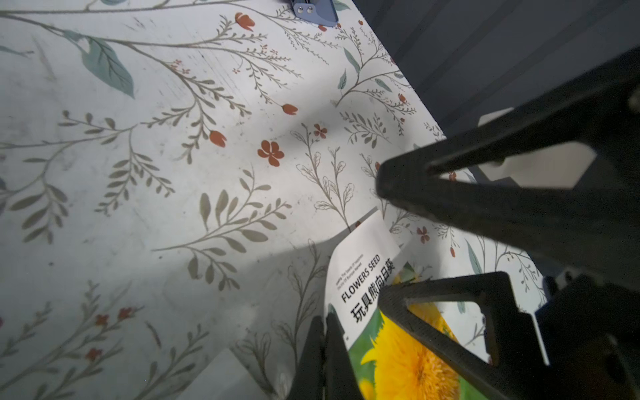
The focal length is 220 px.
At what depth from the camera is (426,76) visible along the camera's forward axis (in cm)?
31.1

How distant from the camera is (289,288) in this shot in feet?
0.40

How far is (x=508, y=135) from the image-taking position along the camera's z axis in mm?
65

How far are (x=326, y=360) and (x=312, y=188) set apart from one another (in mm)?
96

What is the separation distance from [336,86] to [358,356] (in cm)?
19.0

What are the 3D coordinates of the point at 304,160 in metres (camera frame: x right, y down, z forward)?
(-0.010, -0.025, 0.154)

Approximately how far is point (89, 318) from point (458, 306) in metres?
0.22

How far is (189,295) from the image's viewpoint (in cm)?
9.9

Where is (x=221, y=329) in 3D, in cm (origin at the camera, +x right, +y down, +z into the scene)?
(-4.4, 5.4, 10.0)

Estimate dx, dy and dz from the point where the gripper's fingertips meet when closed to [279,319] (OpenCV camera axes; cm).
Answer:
(-2.1, 0.6, 1.8)

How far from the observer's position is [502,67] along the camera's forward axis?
0.26 metres

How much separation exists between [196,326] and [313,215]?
0.261 feet

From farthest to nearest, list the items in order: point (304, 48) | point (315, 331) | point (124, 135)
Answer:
point (304, 48) → point (124, 135) → point (315, 331)

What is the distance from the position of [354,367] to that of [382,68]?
0.26 metres

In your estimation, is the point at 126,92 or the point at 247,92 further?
the point at 247,92

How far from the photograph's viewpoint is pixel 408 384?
13.0cm

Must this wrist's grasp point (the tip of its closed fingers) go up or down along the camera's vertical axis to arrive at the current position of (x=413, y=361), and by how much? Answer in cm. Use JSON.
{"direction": "down", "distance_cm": 4.1}

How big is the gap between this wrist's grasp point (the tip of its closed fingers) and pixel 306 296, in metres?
0.03

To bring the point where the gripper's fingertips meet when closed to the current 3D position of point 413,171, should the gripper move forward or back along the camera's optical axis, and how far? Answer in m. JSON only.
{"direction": "back", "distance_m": 0.026}

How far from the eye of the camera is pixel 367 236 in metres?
0.16

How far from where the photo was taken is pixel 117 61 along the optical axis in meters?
0.12

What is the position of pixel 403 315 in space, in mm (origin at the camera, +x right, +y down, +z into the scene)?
(49, 63, 130)

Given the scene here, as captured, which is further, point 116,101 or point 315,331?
point 116,101

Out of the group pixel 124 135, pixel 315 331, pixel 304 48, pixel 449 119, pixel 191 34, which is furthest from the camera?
pixel 449 119

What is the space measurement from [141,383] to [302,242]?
8.5 cm

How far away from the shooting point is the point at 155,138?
113 mm
